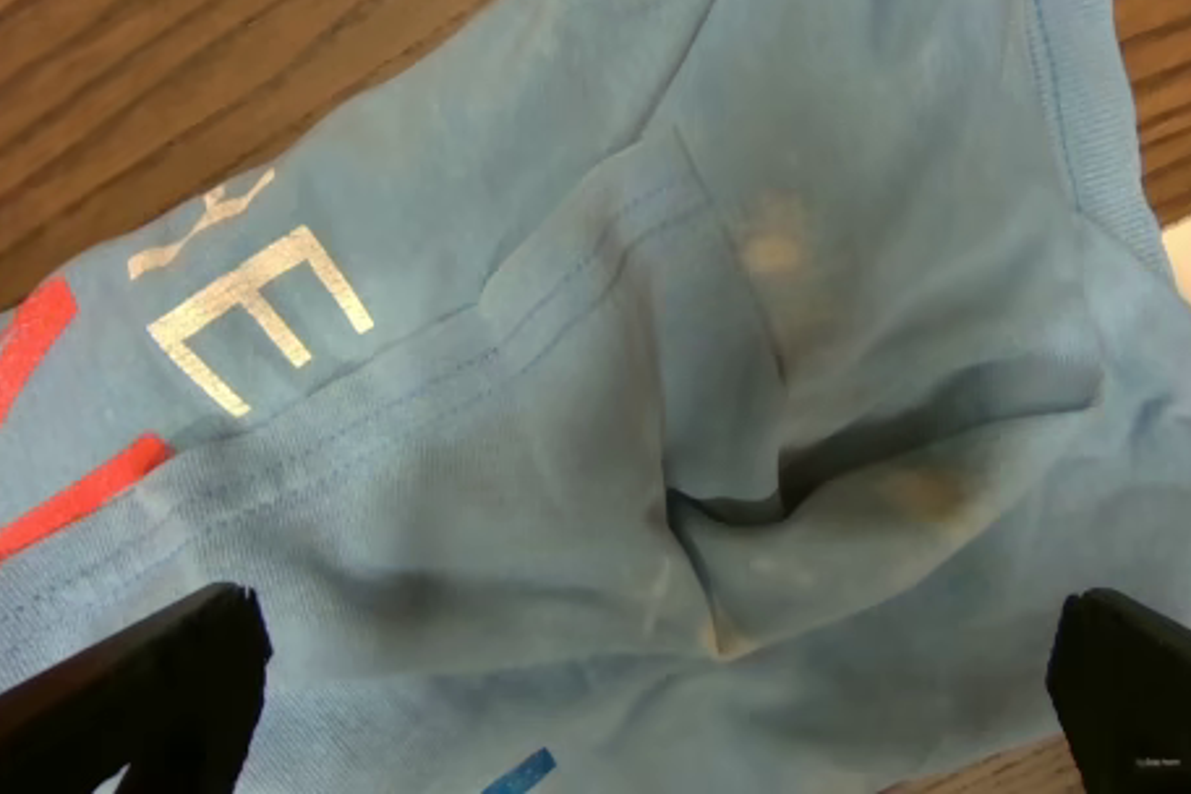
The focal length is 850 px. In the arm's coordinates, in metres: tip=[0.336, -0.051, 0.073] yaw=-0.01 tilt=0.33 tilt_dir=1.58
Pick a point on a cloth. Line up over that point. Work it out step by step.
Cloth: at (662, 387)
Spot straight below the gripper: (661, 476)
Offset right in the picture ≈ 0.000 m
Offset up in the picture ≈ 0.016 m
Picture right, in the arm's axes = (cos(yaw), sin(yaw)) = (cos(-0.01), sin(-0.01)) = (1.000, -0.010)
Picture up, in the arm's axes = (-sin(yaw), cos(yaw)) = (0.010, 1.000)
Move = offset right · picture right + offset up · picture up = 0.000 · (1.000, -0.010) + 0.016 · (0.010, 1.000) = (0.000, 0.016) m
New position = tip + move = (0.336, -0.051) + (0.000, 0.016) = (0.336, -0.035) m
Distance to move = √(0.000² + 0.016²) = 0.016 m
Lined up to begin with (within 0.02 m)? 0.016 < 0.02, so yes
